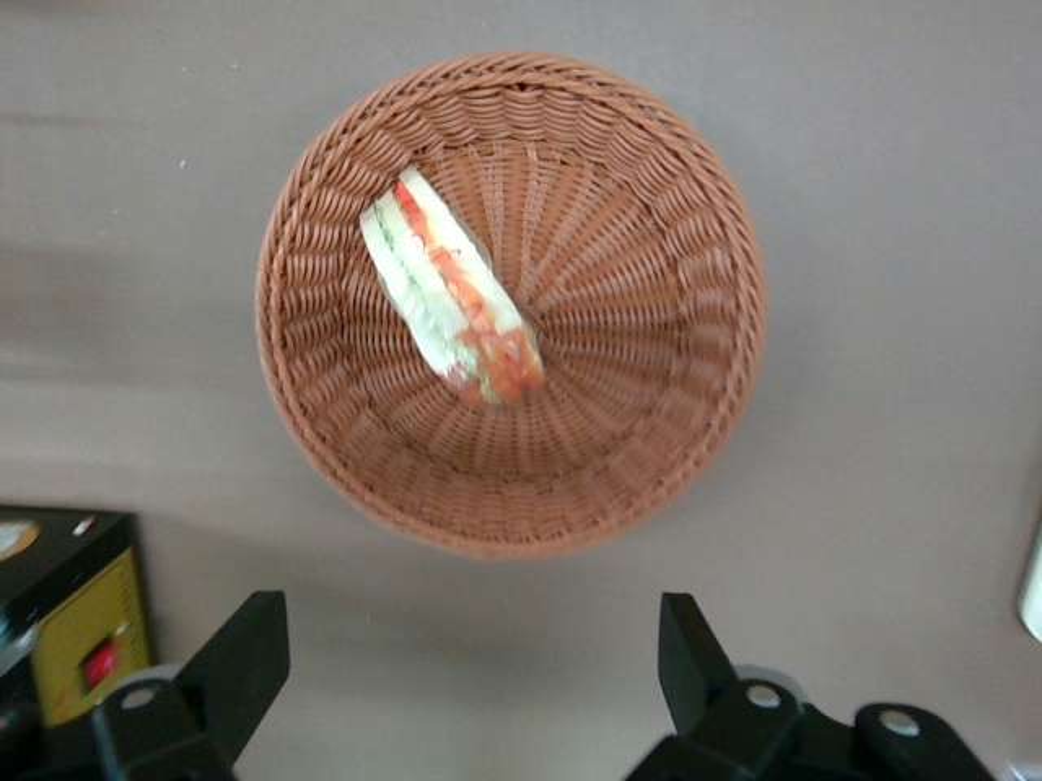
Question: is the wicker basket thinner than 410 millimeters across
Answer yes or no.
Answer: Yes

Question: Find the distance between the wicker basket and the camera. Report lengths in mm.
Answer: 402 millimeters

